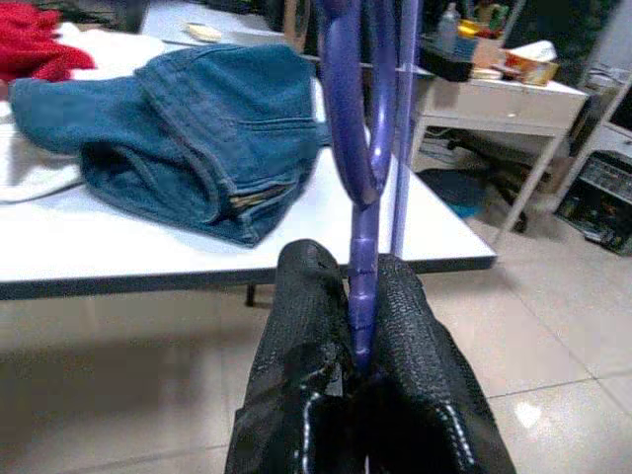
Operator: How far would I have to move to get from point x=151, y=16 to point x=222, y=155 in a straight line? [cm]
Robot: Approx. 94.0 centimeters
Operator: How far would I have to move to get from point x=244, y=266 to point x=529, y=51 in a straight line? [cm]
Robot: Approx. 124.6 centimeters
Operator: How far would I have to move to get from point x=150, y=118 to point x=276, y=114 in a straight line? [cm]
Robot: Approx. 10.6 centimeters
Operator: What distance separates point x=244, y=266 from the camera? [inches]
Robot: Approx. 11.3 inches
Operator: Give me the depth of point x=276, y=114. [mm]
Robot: Approx. 348 millimeters
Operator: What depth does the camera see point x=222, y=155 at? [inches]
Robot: Approx. 11.9 inches
